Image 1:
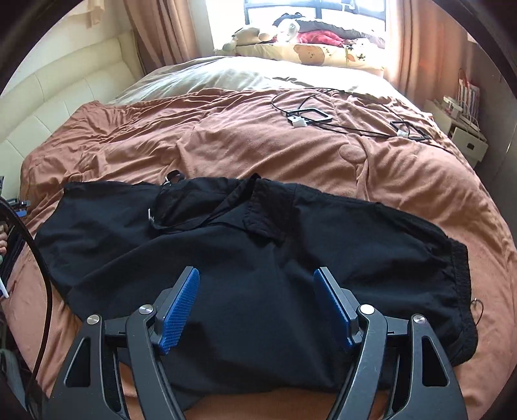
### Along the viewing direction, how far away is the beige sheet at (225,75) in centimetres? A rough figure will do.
The camera is 61 cm from the beige sheet at (225,75).

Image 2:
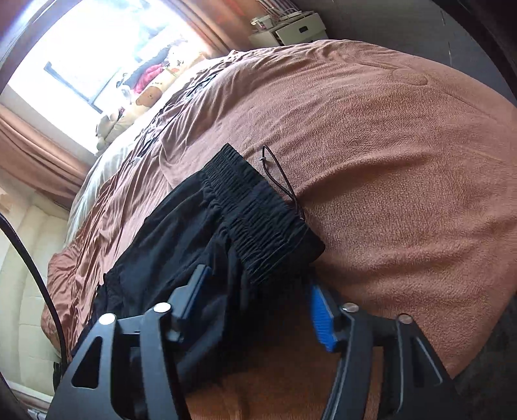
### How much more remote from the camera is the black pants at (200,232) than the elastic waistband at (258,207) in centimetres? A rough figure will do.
4 cm more distance.

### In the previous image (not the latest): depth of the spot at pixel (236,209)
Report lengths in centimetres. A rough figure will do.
Its depth is about 24 cm.

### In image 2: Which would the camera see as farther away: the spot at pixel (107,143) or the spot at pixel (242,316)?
The spot at pixel (107,143) is the more distant one.

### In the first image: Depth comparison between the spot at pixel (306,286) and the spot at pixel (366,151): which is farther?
It's the spot at pixel (366,151).

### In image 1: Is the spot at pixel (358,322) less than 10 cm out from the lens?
yes

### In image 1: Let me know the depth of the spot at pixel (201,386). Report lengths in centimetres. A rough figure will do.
Approximately 13 cm.

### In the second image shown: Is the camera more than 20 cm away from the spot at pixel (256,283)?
no

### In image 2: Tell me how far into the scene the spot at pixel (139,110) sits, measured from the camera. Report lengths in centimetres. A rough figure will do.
It's roughly 121 cm from the lens.

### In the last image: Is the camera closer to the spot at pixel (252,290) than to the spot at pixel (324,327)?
no

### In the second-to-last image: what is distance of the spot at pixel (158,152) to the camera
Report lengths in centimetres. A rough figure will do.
The spot at pixel (158,152) sits about 37 cm away.

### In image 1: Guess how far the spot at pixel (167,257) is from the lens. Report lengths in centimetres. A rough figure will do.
About 21 cm from the camera.

